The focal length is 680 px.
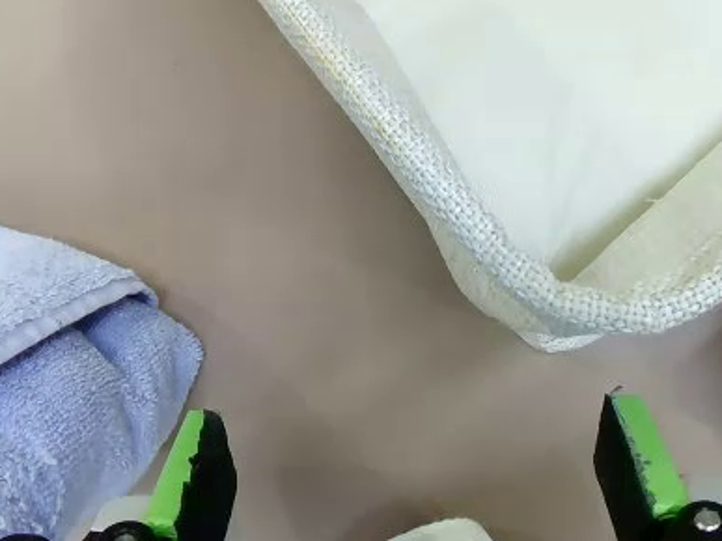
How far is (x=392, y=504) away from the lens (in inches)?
9.58

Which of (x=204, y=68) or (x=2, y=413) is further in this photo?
(x=204, y=68)

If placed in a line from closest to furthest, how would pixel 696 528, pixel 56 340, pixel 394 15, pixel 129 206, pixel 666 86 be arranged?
pixel 696 528 → pixel 56 340 → pixel 666 86 → pixel 394 15 → pixel 129 206

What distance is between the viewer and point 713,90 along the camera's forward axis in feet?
0.731

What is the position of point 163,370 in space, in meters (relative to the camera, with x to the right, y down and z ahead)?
(-0.071, 0.036, 0.234)

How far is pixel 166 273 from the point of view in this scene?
266mm

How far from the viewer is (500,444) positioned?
0.779ft

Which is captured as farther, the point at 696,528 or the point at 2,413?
the point at 2,413

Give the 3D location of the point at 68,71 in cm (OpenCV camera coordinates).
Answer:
(-13.6, -8.9, 28.2)

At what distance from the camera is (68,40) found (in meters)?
0.283

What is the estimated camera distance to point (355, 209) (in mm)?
252

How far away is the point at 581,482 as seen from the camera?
0.757 ft

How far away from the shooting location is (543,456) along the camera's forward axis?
0.234 metres

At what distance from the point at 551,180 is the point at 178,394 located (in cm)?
15.9

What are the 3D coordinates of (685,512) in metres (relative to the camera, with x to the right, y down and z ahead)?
(0.051, 0.039, 0.094)

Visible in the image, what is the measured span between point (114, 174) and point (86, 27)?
0.075 metres

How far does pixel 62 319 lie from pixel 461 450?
14.6 cm

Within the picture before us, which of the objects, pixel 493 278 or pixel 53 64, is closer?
pixel 493 278

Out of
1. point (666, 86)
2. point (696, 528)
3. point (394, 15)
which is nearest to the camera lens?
point (696, 528)

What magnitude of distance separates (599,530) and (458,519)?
0.179 feet

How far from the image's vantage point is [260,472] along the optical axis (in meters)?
0.254

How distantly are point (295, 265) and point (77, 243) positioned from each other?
0.101 m

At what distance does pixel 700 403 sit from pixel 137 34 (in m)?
0.277
